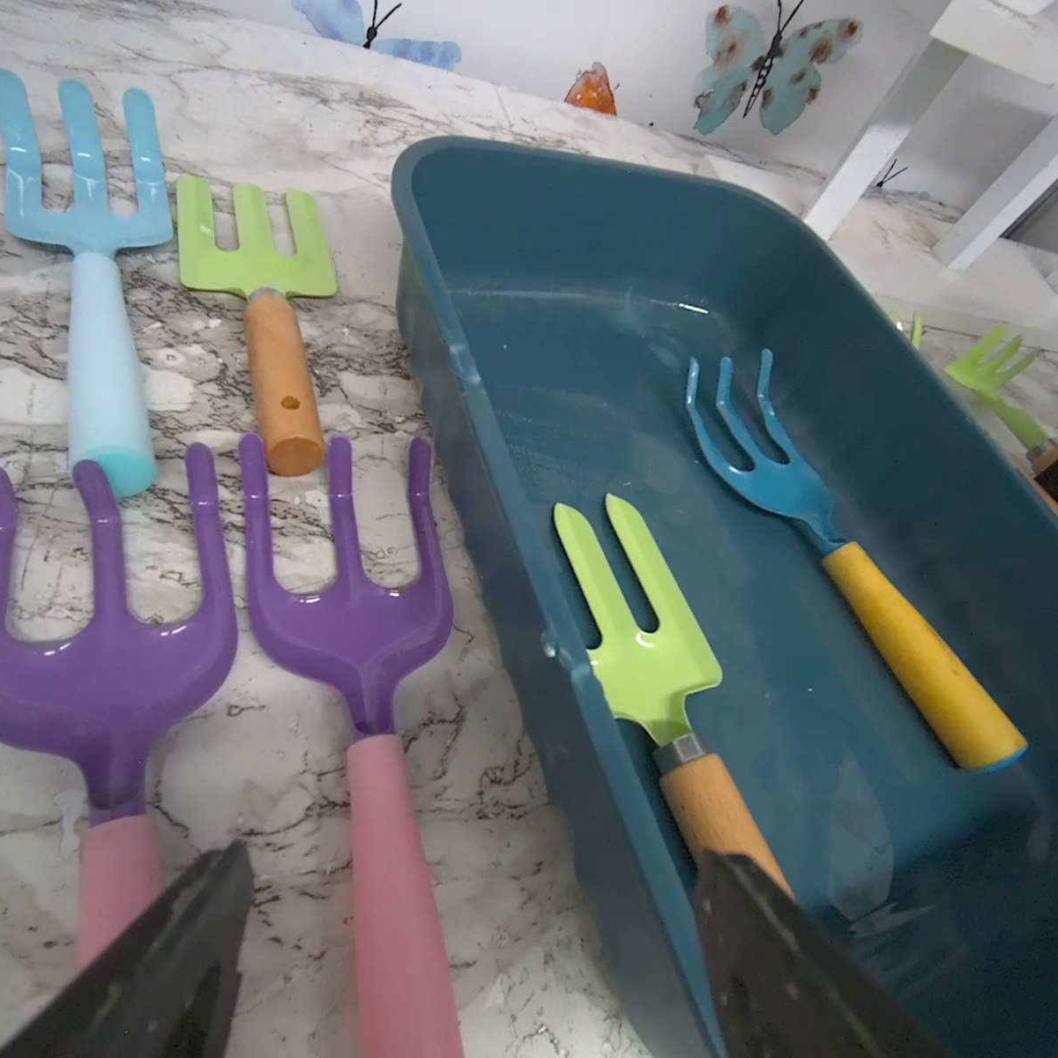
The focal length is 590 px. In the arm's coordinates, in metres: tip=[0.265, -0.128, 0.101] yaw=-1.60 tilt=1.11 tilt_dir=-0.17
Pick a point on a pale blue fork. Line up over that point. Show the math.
Pale blue fork: pixel (106, 383)
Going straight down, the gripper lands at: (390, 919)
Error right in the image ≈ -0.111 m
Error up in the image ≈ 0.145 m
Image right, in the arm's axes = (cos(yaw), sin(yaw)) = (cos(-1.60), sin(-1.60)) = (-0.029, -1.000)
Image up, in the arm's axes = (-sin(yaw), cos(yaw)) = (1.000, -0.029)
Move = error right × image right + error up × image up = -0.111 × (-0.029, -1.000) + 0.145 × (1.000, -0.029) = (0.148, 0.107) m
Target = tip + move = (0.265, -0.128) + (0.148, 0.107) = (0.413, -0.021) m
Length of the move = √(0.148² + 0.107²) = 0.183 m
Already lined up (within 0.02 m)? 0.183 ≥ 0.02, so no
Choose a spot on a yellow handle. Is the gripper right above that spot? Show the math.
Yellow handle: pixel (976, 733)
Going straight down, the gripper lands at: (390, 919)
Error right in the image ≈ 0.226 m
Error up in the image ≈ 0.064 m
Image right, in the arm's axes = (cos(yaw), sin(yaw)) = (cos(-1.60), sin(-1.60)) = (-0.029, -1.000)
Image up, in the arm's axes = (-sin(yaw), cos(yaw)) = (1.000, -0.029)
Move = error right × image right + error up × image up = 0.226 × (-0.029, -1.000) + 0.064 × (1.000, -0.029) = (0.057, -0.228) m
Target = tip + move = (0.265, -0.128) + (0.057, -0.228) = (0.322, -0.356) m
Length of the move = √(0.057² + (-0.228)²) = 0.235 m
Lined up (within 0.02 m)? 0.235 ≥ 0.02, so no
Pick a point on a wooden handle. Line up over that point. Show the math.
Wooden handle: pixel (288, 420)
Going straight down, the gripper lands at: (390, 919)
Error right in the image ≈ -0.050 m
Error up in the image ≈ 0.144 m
Image right, in the arm's axes = (cos(yaw), sin(yaw)) = (cos(-1.60), sin(-1.60)) = (-0.029, -1.000)
Image up, in the arm's axes = (-sin(yaw), cos(yaw)) = (1.000, -0.029)
Move = error right × image right + error up × image up = -0.050 × (-0.029, -1.000) + 0.144 × (1.000, -0.029) = (0.145, 0.046) m
Target = tip + move = (0.265, -0.128) + (0.145, 0.046) = (0.410, -0.082) m
Length of the move = √(0.145² + 0.046²) = 0.152 m
Already lined up (within 0.02 m)? 0.152 ≥ 0.02, so no
